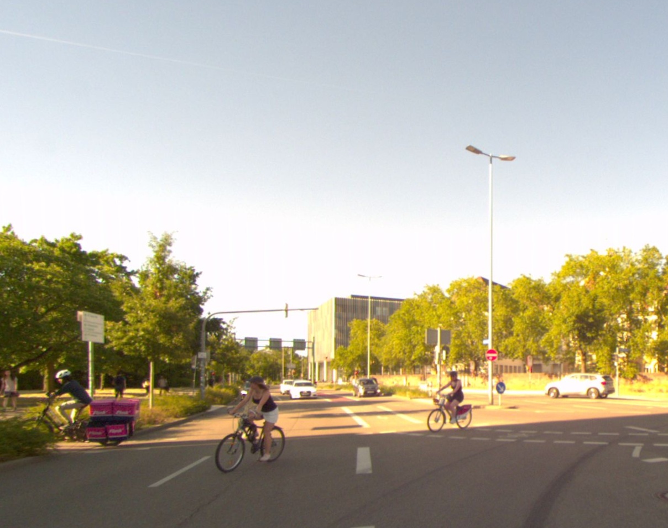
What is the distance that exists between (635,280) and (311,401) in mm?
43887

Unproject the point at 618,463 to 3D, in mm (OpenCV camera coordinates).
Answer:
(4998, 3412, 7600)

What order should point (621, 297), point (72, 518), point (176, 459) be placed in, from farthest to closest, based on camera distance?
point (621, 297), point (176, 459), point (72, 518)

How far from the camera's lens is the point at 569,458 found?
833cm

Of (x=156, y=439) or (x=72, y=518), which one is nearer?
(x=72, y=518)

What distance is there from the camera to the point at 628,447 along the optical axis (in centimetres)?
917

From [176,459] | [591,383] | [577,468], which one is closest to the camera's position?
[577,468]

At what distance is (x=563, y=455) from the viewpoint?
863cm

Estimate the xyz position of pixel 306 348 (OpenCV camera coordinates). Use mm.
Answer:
(-3484, 12459, 79182)

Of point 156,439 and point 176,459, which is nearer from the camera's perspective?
point 176,459

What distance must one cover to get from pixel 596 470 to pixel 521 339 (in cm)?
6325

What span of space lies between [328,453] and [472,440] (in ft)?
11.5

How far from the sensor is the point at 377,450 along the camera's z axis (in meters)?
11.1

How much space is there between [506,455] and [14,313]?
23762mm

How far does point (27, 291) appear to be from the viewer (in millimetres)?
28997

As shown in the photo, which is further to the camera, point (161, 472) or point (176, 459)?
point (176, 459)

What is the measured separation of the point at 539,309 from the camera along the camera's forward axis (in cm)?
6827

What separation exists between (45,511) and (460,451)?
6.77m

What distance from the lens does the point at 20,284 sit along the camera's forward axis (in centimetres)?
2762

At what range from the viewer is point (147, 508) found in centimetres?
714

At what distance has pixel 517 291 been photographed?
7120 cm

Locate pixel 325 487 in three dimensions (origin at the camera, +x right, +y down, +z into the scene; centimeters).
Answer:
(-15, 333, 754)

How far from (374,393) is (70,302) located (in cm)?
1943
